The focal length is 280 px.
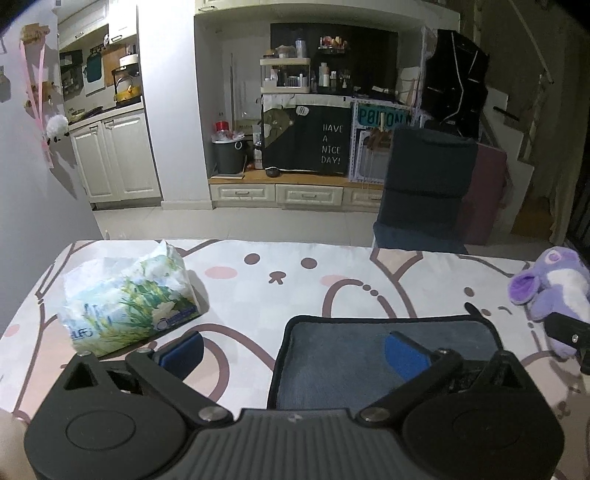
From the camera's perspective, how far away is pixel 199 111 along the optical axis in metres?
1.57

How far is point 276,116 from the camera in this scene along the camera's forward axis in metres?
1.67

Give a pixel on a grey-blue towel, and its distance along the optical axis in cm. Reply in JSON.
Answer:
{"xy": [343, 354], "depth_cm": 28.9}

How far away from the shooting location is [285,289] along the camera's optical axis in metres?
0.38

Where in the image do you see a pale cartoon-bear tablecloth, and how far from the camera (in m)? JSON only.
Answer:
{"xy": [280, 295], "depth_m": 0.370}

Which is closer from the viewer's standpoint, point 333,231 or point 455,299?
point 455,299

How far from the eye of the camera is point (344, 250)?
44.3 centimetres

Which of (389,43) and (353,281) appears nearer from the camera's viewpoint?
(353,281)

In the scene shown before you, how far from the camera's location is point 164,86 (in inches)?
55.84

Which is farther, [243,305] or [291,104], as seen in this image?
[291,104]

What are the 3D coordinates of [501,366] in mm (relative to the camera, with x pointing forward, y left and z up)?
(74, -75, -35)

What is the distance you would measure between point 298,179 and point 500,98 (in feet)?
5.41

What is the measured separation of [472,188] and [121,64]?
2649 mm

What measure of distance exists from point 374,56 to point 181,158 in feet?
5.45

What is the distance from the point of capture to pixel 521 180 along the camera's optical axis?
1.59 m

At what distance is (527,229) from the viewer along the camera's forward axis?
1.87 m

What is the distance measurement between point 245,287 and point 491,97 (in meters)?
2.04

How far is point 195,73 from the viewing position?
1379 millimetres

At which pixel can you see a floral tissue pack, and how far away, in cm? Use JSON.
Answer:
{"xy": [129, 299], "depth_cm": 26.8}

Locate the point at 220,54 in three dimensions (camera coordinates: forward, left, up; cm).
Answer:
(159.6, 56.9, 166.2)
